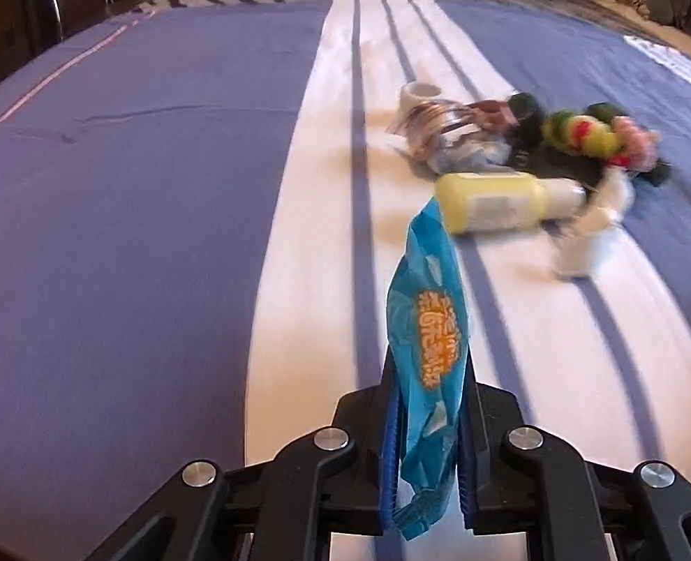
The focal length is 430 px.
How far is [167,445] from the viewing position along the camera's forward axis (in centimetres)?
14.7

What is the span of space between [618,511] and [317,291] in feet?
0.50

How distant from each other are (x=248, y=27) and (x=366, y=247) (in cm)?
51.5

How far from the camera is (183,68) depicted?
421mm

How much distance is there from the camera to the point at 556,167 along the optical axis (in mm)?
230

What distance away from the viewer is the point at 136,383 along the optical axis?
0.532 ft

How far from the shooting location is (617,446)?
132 mm

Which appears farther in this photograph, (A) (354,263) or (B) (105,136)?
(B) (105,136)

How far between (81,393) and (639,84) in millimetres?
679

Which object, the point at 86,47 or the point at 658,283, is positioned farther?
the point at 86,47

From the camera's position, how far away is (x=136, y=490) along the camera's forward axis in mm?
137

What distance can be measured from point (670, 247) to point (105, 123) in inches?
17.69

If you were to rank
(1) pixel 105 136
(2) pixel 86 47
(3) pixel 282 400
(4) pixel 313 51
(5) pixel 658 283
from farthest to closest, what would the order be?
(2) pixel 86 47 → (4) pixel 313 51 → (1) pixel 105 136 → (5) pixel 658 283 → (3) pixel 282 400

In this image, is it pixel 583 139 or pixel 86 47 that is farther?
pixel 86 47

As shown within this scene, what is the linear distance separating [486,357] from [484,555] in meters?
0.08

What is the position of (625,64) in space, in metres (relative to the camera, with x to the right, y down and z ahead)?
(0.437, -0.348, 0.518)

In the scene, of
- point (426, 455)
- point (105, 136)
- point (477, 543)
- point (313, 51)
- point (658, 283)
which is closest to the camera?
point (426, 455)

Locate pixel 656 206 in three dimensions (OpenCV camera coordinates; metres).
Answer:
(0.204, -0.047, 0.229)

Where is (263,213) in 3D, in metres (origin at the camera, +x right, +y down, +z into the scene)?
(-0.046, -0.036, 0.231)

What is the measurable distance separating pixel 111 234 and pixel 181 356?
0.10 meters

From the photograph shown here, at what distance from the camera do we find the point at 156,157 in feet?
0.92

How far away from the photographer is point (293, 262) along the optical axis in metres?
0.20

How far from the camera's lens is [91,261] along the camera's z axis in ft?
0.69
